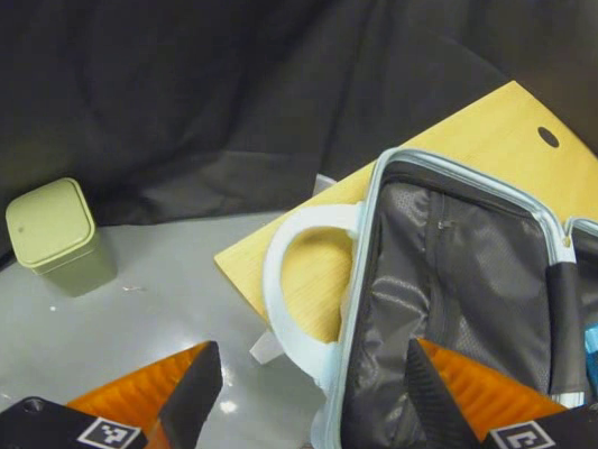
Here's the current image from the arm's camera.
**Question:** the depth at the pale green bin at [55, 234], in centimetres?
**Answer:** 61.4cm from the camera.

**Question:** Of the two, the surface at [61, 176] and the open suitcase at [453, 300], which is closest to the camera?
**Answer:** The open suitcase at [453, 300] is nearer.

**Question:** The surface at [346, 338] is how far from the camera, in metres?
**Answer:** Roughly 0.195m.

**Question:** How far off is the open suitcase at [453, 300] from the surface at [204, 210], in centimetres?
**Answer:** ~82.8cm

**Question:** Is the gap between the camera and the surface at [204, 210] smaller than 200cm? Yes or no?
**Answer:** yes

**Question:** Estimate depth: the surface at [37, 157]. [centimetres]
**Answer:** Around 53.1cm.

